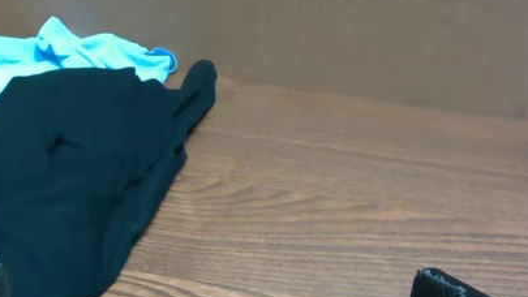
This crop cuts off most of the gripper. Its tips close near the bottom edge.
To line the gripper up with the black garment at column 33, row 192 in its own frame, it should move 13.3 centimetres left and 10.5 centimetres down.
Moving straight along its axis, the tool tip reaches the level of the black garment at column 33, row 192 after 19.2 centimetres.
